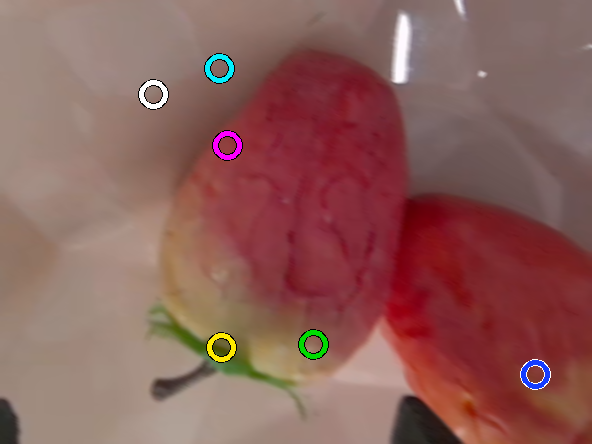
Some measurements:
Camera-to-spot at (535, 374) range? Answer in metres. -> 0.116
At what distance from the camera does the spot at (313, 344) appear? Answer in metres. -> 0.113
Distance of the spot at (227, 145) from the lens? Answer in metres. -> 0.116
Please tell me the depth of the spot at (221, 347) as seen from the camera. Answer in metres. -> 0.115
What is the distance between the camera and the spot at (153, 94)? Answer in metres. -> 0.123
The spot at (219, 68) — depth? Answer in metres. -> 0.126
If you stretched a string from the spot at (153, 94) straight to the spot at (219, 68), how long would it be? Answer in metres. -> 0.018
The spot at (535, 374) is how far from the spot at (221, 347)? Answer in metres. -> 0.063
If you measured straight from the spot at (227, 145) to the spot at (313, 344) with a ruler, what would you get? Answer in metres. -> 0.044
